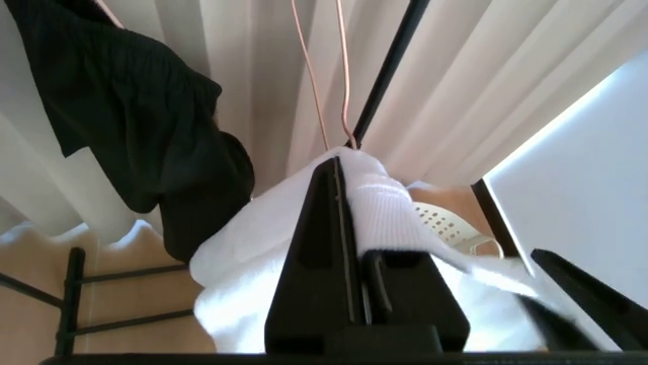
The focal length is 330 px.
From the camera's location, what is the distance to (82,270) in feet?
3.803

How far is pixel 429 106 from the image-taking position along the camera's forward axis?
1032mm

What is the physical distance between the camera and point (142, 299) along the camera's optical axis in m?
1.145

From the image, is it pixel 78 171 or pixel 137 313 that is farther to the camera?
pixel 137 313

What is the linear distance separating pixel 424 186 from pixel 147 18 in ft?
4.357

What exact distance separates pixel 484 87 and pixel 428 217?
1.594 ft

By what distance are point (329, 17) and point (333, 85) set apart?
224 millimetres

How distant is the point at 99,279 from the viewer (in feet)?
3.770

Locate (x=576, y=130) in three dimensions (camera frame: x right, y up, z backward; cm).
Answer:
(89.7, 18.3, -115.4)

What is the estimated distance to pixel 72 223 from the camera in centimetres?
114.6

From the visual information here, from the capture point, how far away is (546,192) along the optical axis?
4.216ft

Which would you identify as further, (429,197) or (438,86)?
(429,197)

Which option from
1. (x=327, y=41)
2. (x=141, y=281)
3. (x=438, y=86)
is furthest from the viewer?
(x=141, y=281)

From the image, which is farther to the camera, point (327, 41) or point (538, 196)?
point (538, 196)

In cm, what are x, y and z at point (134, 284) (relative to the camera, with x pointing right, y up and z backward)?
(-66.7, -36.3, -116.9)

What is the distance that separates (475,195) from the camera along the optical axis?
1.661 metres

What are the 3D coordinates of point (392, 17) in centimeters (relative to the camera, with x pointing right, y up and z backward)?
(15.9, 37.2, -74.5)

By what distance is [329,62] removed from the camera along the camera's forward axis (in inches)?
32.20

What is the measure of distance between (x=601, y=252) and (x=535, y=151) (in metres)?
0.427

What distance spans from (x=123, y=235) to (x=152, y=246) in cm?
11.4

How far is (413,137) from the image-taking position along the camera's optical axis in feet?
3.844

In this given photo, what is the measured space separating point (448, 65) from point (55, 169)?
1.072 meters

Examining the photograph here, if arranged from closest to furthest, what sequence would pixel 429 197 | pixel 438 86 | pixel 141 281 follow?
1. pixel 438 86
2. pixel 141 281
3. pixel 429 197
